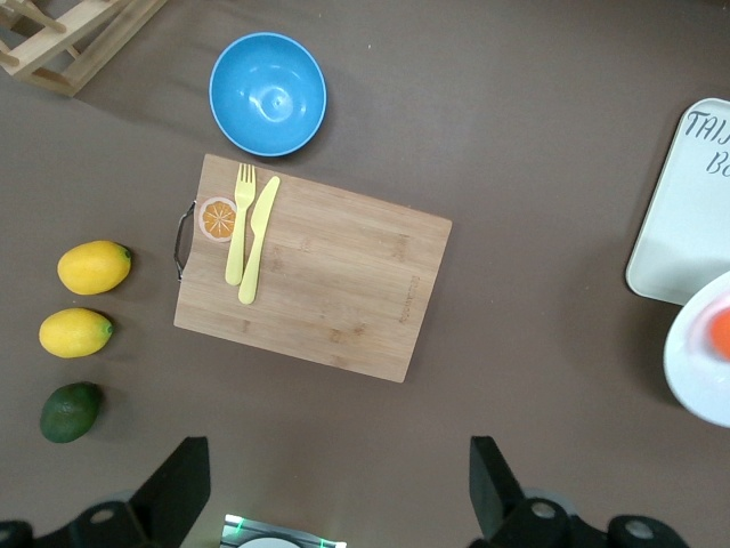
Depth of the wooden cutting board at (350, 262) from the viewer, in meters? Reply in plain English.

The estimated depth of the wooden cutting board at (350, 262) from the camera is 0.587 meters.

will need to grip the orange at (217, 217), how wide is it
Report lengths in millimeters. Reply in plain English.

A gripper closing on the orange at (217, 217) needs an opening of about 46 millimeters.

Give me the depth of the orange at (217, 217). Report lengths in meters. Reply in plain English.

The orange at (217, 217) is at a depth of 0.574 meters.

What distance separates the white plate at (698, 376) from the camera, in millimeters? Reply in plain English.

The white plate at (698, 376) lies at roughly 593 millimeters from the camera.

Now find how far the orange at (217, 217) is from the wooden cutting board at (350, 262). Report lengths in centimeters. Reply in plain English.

The estimated distance from the orange at (217, 217) to the wooden cutting board at (350, 262) is 18.3 centimeters.

